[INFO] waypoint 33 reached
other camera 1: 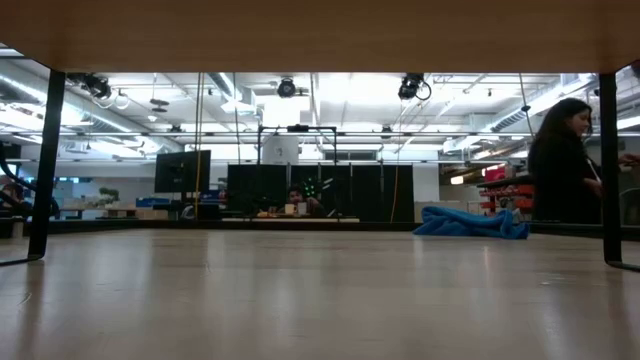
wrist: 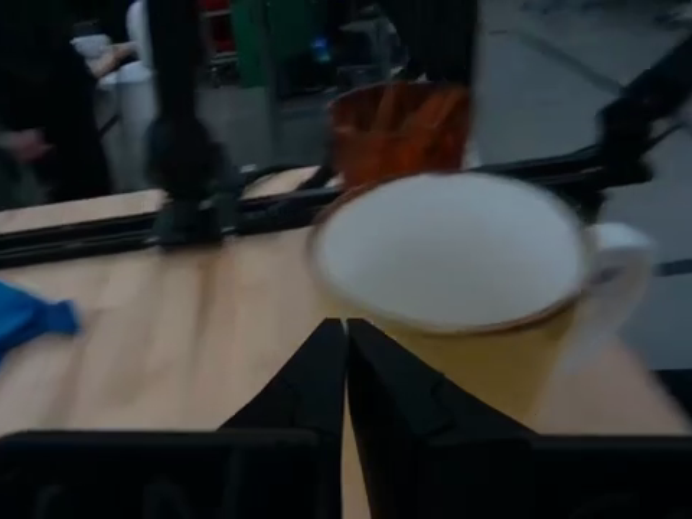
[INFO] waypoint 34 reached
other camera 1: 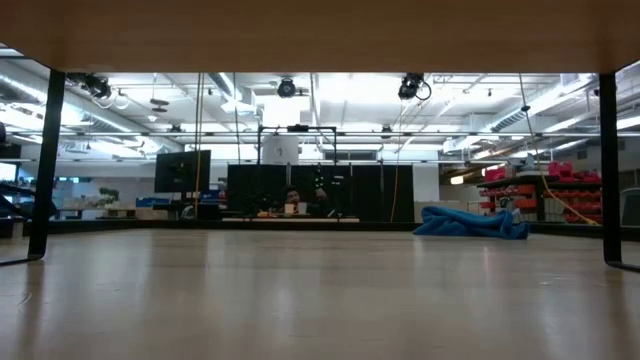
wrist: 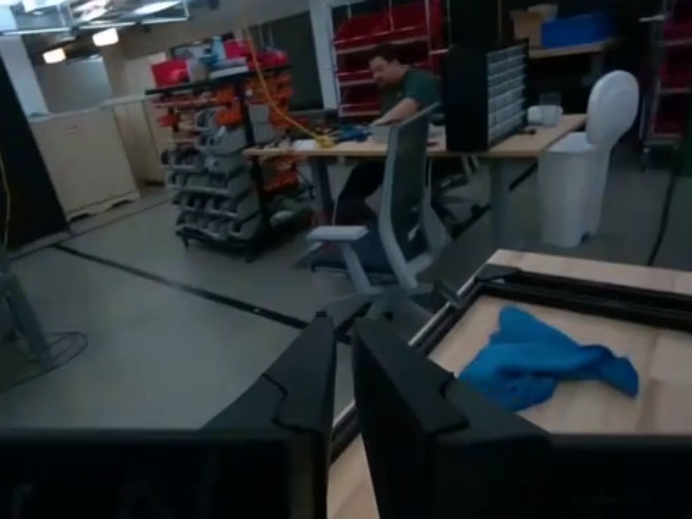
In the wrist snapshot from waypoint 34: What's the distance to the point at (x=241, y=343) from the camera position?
247.0 cm.

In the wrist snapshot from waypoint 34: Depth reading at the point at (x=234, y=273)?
334.8 cm.

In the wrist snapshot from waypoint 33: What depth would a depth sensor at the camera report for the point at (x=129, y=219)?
71.6 cm.

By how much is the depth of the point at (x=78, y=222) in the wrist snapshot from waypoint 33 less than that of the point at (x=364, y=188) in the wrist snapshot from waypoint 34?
183.3 cm.

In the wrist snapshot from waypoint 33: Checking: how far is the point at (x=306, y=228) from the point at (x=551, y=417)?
39.6 cm.

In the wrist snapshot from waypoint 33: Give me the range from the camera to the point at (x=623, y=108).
63.4 cm.

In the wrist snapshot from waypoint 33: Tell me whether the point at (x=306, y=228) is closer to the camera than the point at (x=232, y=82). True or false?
True.

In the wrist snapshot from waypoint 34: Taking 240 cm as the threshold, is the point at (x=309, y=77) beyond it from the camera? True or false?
True.

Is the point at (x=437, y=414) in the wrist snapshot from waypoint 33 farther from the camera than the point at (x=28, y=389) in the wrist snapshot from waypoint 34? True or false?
False.

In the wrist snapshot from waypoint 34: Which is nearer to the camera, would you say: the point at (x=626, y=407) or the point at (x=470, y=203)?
The point at (x=626, y=407).

